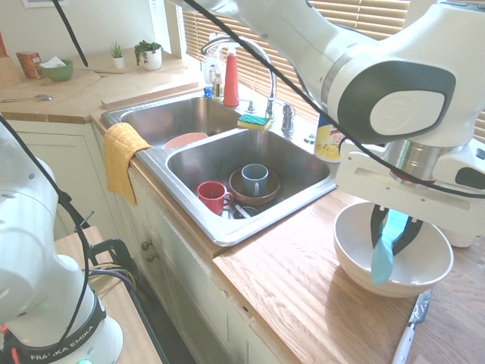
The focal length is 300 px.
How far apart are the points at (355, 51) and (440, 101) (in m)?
0.09
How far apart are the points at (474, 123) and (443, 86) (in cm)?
8.5
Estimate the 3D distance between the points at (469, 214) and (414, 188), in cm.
6.5
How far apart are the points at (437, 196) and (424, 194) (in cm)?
1.4
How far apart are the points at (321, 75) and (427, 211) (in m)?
0.23
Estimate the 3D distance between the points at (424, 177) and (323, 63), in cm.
17.7
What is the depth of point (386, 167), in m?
0.40
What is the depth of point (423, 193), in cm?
38.4
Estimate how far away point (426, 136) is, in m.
0.32
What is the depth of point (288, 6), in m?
0.32
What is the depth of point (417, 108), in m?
0.27
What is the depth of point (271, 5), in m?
0.32
